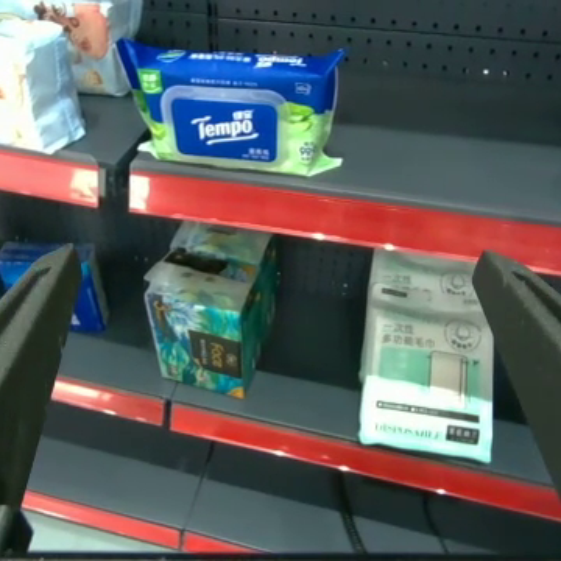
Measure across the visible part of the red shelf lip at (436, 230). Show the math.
Actual size ≈ 3.7 cm
Opposite edges: (433, 254), (440, 211)
Size in pixels = sqrt((440 - 433)^2 + (254 - 211)^2) = 44 px
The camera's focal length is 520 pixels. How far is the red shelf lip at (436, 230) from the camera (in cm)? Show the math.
Distance = focal length * actual size / size in pixels = 520 * 3.7 / 44 = 43.7 cm
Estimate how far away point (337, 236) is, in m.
0.458
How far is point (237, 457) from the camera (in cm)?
102.6
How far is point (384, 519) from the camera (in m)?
0.973
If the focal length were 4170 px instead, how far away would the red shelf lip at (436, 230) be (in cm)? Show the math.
Distance = focal length * actual size / size in pixels = 4170 * 3.7 / 44 = 350.7 cm
